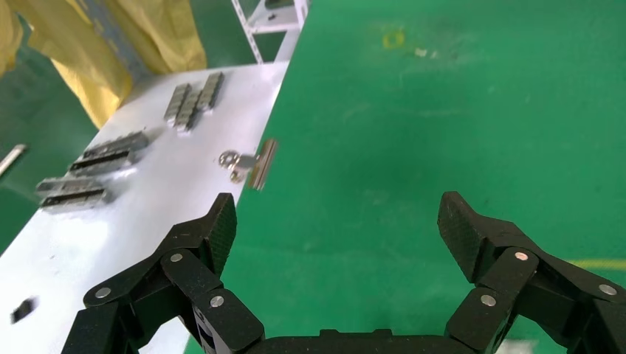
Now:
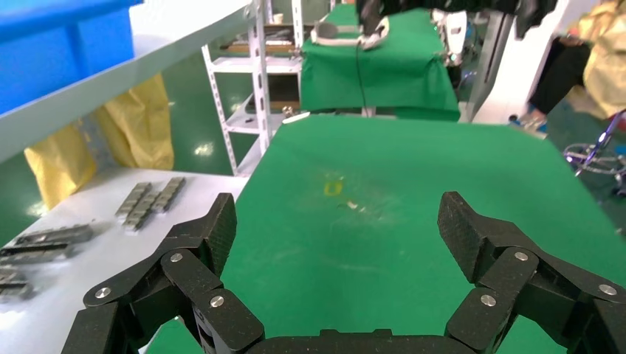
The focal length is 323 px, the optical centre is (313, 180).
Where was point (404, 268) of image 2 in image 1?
[497, 104]
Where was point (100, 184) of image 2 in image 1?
[140, 94]
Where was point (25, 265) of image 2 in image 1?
[98, 174]
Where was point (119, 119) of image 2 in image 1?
[139, 17]
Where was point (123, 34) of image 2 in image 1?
out of view
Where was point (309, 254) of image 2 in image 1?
[381, 107]
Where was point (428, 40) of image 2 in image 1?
out of view
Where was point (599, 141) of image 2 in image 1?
out of view
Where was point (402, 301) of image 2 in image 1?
[501, 136]
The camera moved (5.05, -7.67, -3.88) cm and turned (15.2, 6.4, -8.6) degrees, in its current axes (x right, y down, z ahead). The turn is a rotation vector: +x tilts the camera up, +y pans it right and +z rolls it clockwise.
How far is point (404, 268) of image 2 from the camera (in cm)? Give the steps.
Same point in image 1: (497, 104)
Lens distortion: small
With the camera's turn undone = (497, 104) rotated by (-15.2, -6.4, 8.6) degrees = (452, 216)
Parallax in y = 216 - 268 = -52 px
Pixels from centre = 216 - 180 = 36 px
Depth = (focal length * move down - pixels from centre * move ahead) / parallax = (323 * (-7.67) - 36 * (-3.88)) / (-52) = (-2477.41 - (-139.68)) / (-52) = -2337.73 / (-52) = 45.0 cm
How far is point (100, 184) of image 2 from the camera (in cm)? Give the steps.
Same point in image 1: (140, 94)
Lens distortion: small
With the camera's turn undone = (140, 94) rotated by (-15.2, -6.4, 8.6) degrees = (109, 151)
Parallax in y = 151 - 184 = -33 px
Pixels from centre = 151 - 180 = -29 px
Depth = (focal length * move down - pixels from centre * move ahead) / parallax = (323 * (-7.67) - (-29) * (-3.88)) / (-33) = (-2477.41 - 112.52) / (-33) = -2589.93 / (-33) = 78.5 cm
